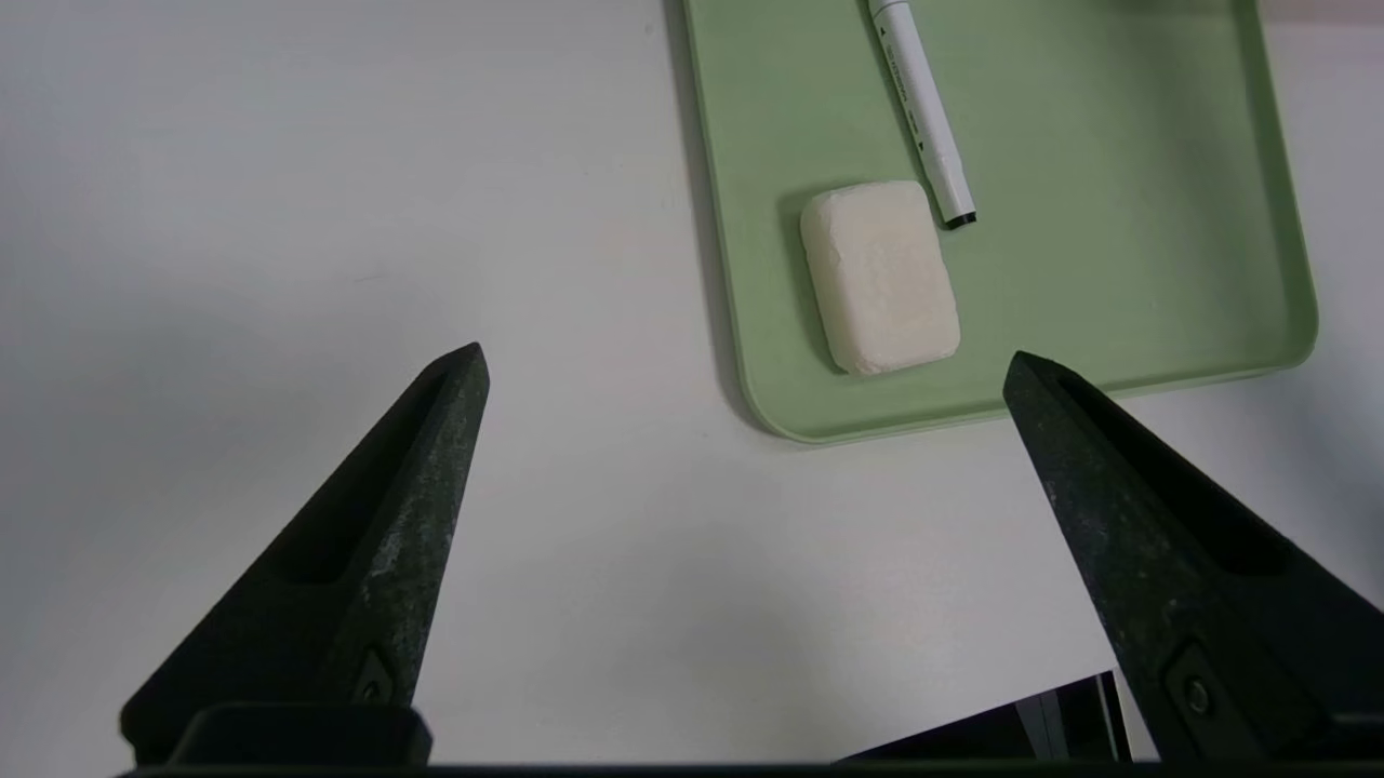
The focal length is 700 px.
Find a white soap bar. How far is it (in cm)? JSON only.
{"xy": [881, 279], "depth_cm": 31.2}
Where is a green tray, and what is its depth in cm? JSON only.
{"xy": [1127, 263], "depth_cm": 39.2}
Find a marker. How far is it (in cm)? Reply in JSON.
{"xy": [925, 95], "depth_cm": 34.6}
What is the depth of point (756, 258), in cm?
32.5
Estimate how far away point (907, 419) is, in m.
0.34
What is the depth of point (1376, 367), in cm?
44.9
